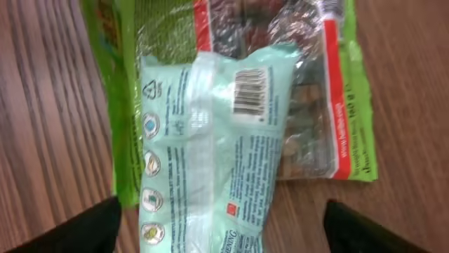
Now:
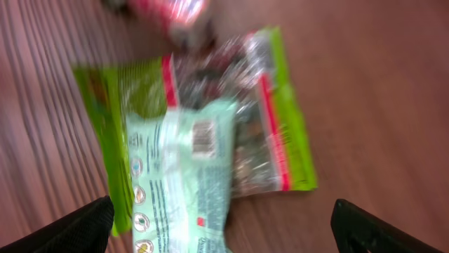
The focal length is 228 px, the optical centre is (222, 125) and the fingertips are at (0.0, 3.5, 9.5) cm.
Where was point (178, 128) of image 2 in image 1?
[214, 77]
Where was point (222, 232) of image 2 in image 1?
[262, 227]
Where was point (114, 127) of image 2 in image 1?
[126, 77]
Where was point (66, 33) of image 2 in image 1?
out of view
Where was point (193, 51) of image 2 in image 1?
out of view
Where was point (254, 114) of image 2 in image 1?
[310, 75]
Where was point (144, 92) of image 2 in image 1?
[167, 31]
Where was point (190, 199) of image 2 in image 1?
[221, 178]
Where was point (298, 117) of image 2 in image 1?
[366, 85]
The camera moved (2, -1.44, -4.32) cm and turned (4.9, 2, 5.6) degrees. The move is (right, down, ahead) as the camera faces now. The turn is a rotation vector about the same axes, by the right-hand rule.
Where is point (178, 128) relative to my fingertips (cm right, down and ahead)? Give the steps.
Match in image 1: (214, 77)
Lens distortion: small
With the camera's turn undone = (214, 77) rotated by (-4.9, -2, -5.6) degrees = (203, 98)
Shift in y = 98 - 128 = -30 px
Pixels from centre = 98 - 125 = -27 px
Depth = (focal length * move down - pixels from centre * move ahead) / shift = (228 * (-1.44) - (-27) * (-4.32)) / (-30) = (-328.32 - 116.64) / (-30) = -444.96 / (-30) = 14.8 cm
Right of the camera = (x - centre x) * depth / focal length = (178 - 222) * 14.8 / 228 = -2.9 cm
Down from the camera = (y - centre y) * depth / focal length = (128 - 125) * 14.8 / 228 = 0.2 cm
From the fingertips = (right, down, depth) - fingertips = (-2.9, 0.2, 14.8) - (0.0, 3.5, 9.5) = (-2.9, -3.3, 5.3) cm
If I closed now, would that point be between the fingertips? no
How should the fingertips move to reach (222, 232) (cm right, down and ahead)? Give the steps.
Match in image 1: (262, 227)
Lens distortion: small
With the camera's turn undone = (262, 227) rotated by (-4.9, -2, -5.6) degrees = (266, 246)
Shift in x = 266 - 222 = 44 px
Pixels from centre = 266 - 222 = 44 px
Depth = (focal length * move right - pixels from centre * move ahead) / shift = (228 * 2 - 44 * (-4.32)) / 44 = (456 - (-190.08)) / 44 = 646.08 / 44 = 14.7 cm
Right of the camera = (x - centre x) * depth / focal length = (222 - 222) * 14.7 / 228 = 0.0 cm
Down from the camera = (y - centre y) * depth / focal length = (232 - 125) * 14.7 / 228 = 6.9 cm
From the fingertips = (right, down, depth) - fingertips = (0.0, 6.9, 14.7) - (0.0, 3.5, 9.5) = (0.0, 3.4, 5.2) cm
If I closed now, would that point be between the fingertips? no
